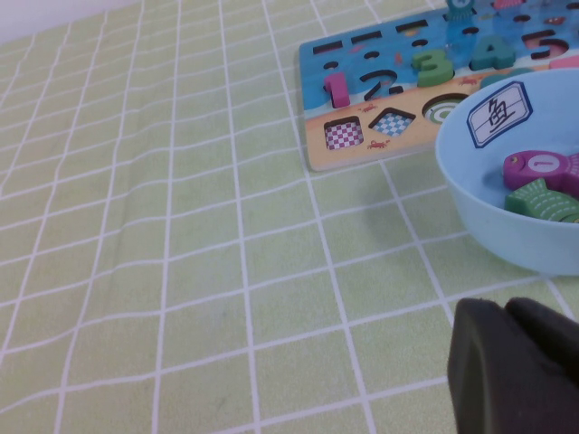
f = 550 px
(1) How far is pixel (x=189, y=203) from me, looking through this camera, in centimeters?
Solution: Close to 41.5 cm.
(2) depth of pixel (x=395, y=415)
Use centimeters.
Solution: 26.1 cm from the camera.
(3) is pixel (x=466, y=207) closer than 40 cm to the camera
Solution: Yes.
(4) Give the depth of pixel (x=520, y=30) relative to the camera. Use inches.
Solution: 19.7 in or so.
